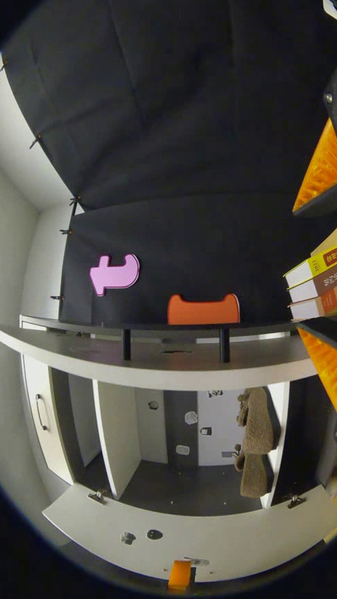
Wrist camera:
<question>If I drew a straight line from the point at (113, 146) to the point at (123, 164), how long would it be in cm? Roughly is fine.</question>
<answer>13 cm</answer>
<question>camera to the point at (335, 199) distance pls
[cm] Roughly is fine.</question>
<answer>8 cm</answer>
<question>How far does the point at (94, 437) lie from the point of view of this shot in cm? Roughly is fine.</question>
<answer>65 cm</answer>
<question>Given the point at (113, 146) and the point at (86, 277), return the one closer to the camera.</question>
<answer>the point at (113, 146)</answer>
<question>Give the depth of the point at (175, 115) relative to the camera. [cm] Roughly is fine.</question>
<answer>59 cm</answer>
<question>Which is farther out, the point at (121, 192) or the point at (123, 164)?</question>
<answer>the point at (121, 192)</answer>
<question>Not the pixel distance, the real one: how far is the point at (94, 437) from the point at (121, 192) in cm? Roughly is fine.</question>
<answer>113 cm</answer>
